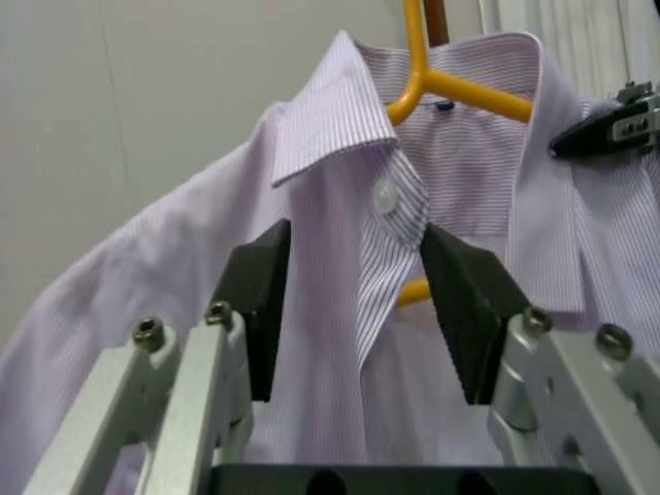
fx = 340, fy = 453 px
[request] In terms of distance to the camera, which is greater: the point at 560,46 or the point at 141,182? Tell me briefly.
[reply] The farther one is the point at 560,46.
[request] Need depth of the point at 60,65 from the camera. [cm] Tell me briefly.
[reply] 54.7 cm.
[request] depth from camera for the point at 562,28
[cm] Tell me briefly.
[reply] About 96.9 cm.
[request] whats closer to the camera the point at 284,39 or the point at 69,31
Tell me briefly.
[reply] The point at 69,31 is nearer.
[request] Depth to the point at 30,236, please. [cm] Tell me briefly.
[reply] Close to 52.8 cm.
[request] If you stretched a string from the point at 60,65 straight to the point at 560,46, how long would it be? [cm] Tell me briefly.
[reply] Estimated: 122.8 cm.
